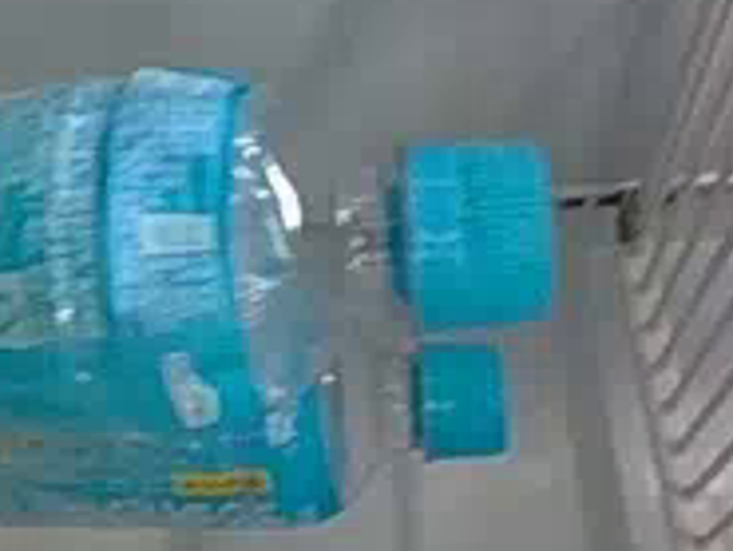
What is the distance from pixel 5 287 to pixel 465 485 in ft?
0.961

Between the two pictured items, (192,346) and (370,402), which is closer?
(192,346)

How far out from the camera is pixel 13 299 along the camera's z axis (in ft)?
0.380

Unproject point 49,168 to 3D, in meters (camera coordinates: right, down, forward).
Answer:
(-0.046, -0.016, 0.119)

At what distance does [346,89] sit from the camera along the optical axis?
12.70 inches

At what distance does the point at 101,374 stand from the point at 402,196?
0.054m

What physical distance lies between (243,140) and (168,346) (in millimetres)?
32

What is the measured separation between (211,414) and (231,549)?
0.267m

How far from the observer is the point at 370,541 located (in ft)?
1.220

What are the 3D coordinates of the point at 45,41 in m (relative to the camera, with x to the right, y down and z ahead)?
(-0.112, -0.082, 0.287)

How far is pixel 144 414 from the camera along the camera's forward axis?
0.124m

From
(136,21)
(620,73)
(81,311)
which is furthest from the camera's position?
(620,73)

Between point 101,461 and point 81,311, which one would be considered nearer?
point 81,311

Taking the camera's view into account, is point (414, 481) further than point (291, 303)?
Yes

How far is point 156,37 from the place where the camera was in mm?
291

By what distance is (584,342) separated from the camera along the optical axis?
1.317 ft

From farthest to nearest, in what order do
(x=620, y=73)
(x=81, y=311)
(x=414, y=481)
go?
(x=414, y=481) → (x=620, y=73) → (x=81, y=311)

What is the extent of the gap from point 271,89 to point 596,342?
185 millimetres

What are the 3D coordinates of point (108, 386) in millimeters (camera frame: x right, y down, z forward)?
(-37, 16, 120)

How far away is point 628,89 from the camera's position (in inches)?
13.20

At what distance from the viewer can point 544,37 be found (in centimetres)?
30.9

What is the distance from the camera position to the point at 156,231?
0.116m

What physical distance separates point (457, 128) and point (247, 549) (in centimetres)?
19.7
